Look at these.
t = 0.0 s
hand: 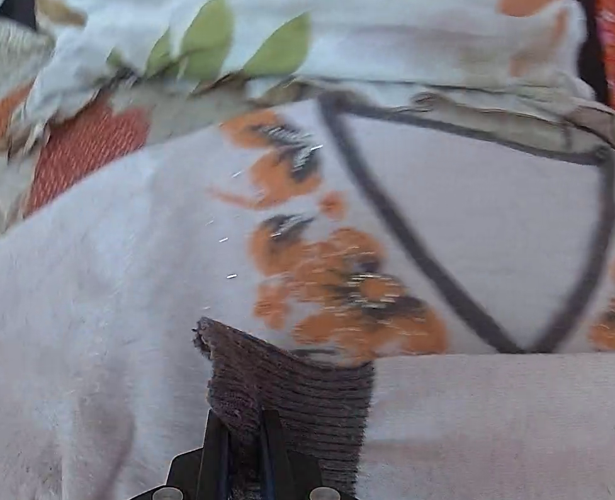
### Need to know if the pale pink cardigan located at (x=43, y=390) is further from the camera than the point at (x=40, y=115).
No

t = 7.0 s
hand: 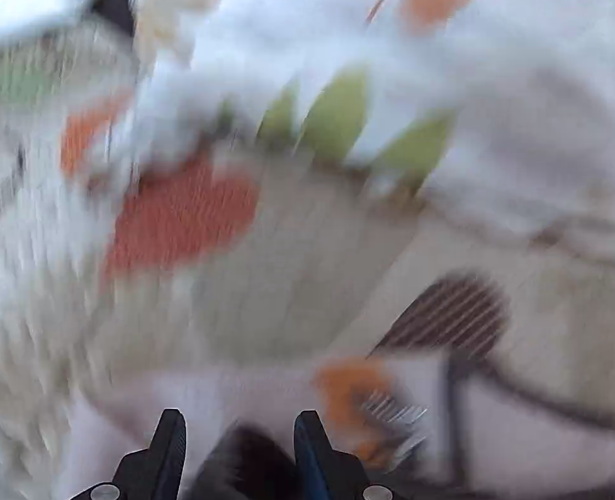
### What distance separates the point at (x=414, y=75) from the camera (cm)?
About 17.1 centimetres

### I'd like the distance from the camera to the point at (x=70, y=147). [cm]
About 24.7 centimetres

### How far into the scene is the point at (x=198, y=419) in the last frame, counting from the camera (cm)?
About 14.5 centimetres

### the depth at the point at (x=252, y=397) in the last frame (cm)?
About 15.1 centimetres

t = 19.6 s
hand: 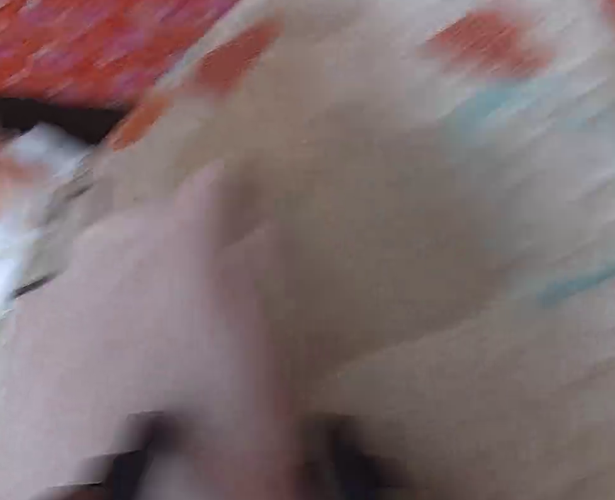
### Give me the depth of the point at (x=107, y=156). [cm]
About 32.1 centimetres

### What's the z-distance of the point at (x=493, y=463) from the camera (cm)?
About 8.8 centimetres

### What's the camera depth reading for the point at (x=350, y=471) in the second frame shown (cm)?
About 8.4 centimetres

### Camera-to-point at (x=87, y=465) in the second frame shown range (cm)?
About 12.8 centimetres

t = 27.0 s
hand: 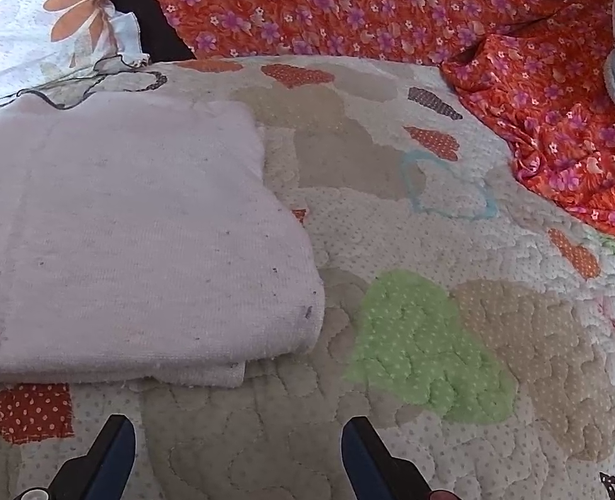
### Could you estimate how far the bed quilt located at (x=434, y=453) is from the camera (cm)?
About 13.3 centimetres

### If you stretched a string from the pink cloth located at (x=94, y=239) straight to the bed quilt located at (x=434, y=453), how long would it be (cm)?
About 16.7 centimetres

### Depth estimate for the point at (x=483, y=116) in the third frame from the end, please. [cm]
About 17.1 centimetres

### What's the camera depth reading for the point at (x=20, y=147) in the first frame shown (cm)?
About 20.4 centimetres

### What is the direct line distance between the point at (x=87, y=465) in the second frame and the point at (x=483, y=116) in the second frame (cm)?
About 24.6 centimetres

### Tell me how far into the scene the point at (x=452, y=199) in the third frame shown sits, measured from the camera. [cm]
About 13.4 centimetres

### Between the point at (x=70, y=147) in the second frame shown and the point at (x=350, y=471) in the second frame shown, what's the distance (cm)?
About 28.4 centimetres

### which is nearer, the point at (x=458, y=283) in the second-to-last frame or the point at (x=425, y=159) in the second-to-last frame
The point at (x=458, y=283) in the second-to-last frame

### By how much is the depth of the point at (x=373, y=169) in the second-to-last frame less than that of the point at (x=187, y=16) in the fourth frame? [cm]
32.7 centimetres

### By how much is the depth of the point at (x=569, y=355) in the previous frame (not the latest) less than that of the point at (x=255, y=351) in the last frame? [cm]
3.9 centimetres

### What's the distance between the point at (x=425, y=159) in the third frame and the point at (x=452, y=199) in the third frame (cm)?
About 2.2 centimetres

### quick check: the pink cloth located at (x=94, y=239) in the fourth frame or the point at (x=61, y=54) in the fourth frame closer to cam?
The pink cloth located at (x=94, y=239) in the fourth frame

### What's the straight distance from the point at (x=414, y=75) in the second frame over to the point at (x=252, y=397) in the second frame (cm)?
About 16.7 centimetres

